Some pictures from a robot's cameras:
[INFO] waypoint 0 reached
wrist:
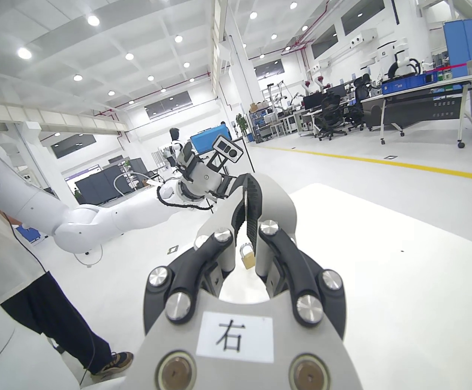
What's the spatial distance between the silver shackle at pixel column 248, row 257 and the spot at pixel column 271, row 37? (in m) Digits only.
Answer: 7.15
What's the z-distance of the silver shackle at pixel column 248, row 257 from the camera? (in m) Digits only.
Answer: 0.44
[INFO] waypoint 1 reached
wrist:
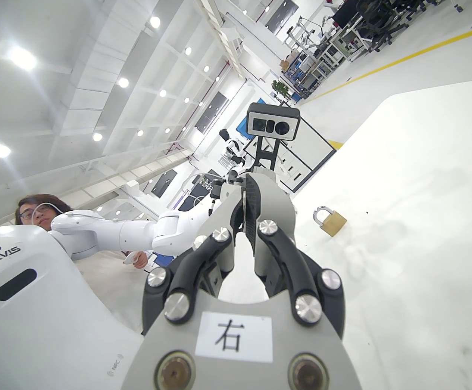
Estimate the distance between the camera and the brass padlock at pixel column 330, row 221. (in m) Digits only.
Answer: 0.34
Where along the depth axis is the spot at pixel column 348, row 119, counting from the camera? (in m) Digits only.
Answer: 2.46
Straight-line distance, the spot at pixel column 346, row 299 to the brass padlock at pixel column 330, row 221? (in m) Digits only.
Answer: 0.14
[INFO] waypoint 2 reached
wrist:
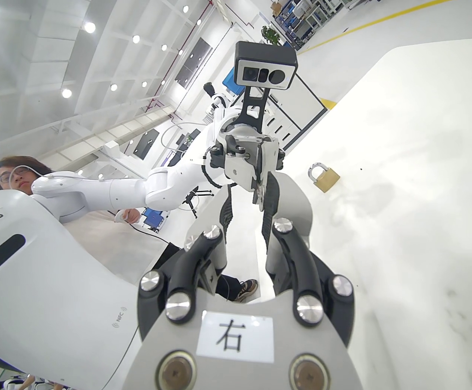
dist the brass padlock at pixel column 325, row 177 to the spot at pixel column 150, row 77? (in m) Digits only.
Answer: 6.33
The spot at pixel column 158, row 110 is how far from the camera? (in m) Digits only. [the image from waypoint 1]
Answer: 4.81
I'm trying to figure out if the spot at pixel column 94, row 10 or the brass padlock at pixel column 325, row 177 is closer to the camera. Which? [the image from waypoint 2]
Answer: brass padlock at pixel column 325, row 177
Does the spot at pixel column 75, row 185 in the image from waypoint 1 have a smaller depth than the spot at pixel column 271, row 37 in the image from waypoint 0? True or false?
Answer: true
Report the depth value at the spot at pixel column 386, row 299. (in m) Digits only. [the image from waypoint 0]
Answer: 0.26
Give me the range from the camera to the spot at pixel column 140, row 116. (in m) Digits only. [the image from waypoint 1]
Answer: 4.38
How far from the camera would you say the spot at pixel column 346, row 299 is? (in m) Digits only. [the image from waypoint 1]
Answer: 0.25
